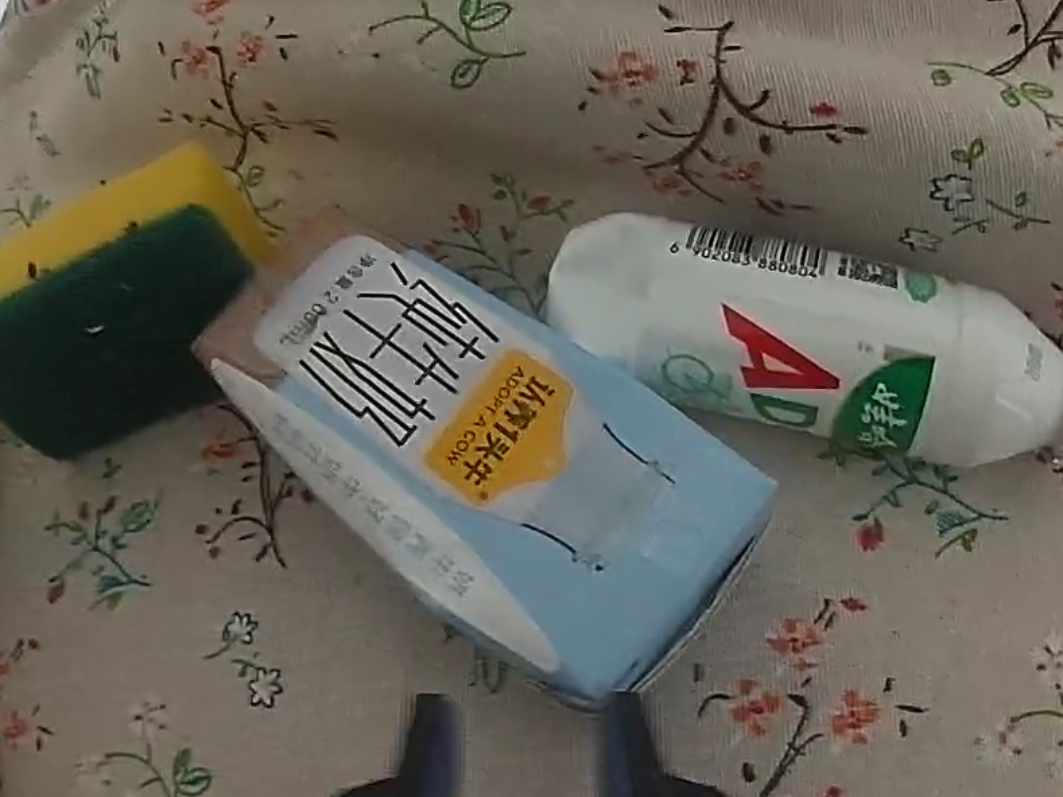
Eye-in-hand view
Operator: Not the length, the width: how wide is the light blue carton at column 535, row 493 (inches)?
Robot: My estimate is 2.0 inches.
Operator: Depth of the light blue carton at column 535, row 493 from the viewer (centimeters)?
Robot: Maybe 13.7 centimeters.
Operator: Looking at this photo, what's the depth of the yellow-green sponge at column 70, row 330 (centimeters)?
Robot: It's about 16.6 centimeters away.
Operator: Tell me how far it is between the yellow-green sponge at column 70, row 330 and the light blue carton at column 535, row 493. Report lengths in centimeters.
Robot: About 11.6 centimeters, straight-line.
